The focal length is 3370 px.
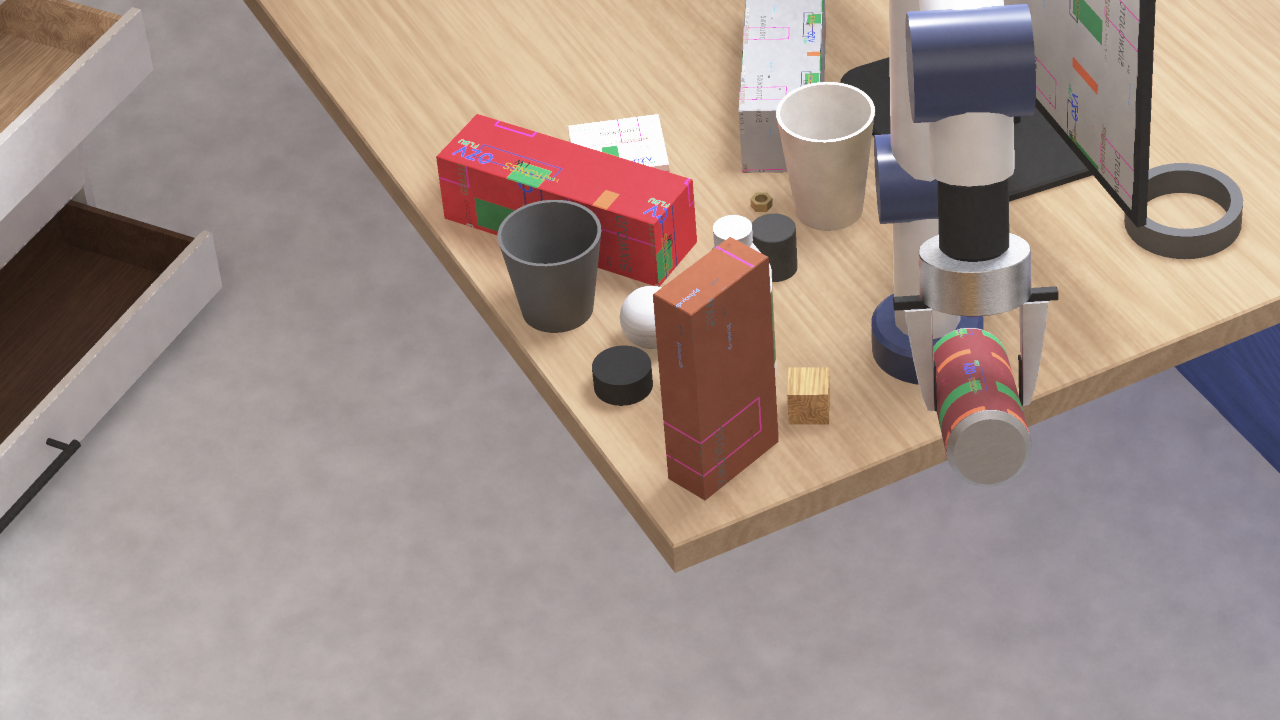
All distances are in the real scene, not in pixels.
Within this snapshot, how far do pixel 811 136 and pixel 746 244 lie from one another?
259 millimetres

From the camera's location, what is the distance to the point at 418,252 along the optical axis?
152.81 inches

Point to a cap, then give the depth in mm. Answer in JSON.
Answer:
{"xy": [622, 375], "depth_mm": 2652}

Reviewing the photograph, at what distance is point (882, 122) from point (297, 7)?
1.879 feet

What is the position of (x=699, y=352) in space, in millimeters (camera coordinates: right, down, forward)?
(44, -6, 2476)

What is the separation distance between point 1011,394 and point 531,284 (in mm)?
660

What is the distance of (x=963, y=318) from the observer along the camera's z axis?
2656 millimetres

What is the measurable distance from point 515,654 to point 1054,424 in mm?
643

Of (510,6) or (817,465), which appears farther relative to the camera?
(510,6)

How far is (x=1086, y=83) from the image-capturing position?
262.7cm

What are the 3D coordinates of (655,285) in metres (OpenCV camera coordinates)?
(0.013, -0.061, 2.763)

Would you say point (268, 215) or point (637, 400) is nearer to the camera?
point (637, 400)

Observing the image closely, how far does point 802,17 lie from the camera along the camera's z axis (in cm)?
291.5

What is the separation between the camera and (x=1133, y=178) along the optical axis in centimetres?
259.7

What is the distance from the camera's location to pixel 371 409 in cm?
368.5

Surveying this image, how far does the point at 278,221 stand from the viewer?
3941mm

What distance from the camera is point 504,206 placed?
9.181ft

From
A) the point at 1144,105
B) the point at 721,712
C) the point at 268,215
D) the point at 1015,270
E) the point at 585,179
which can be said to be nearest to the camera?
the point at 1015,270

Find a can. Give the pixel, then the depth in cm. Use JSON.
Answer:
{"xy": [979, 409], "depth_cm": 208.4}
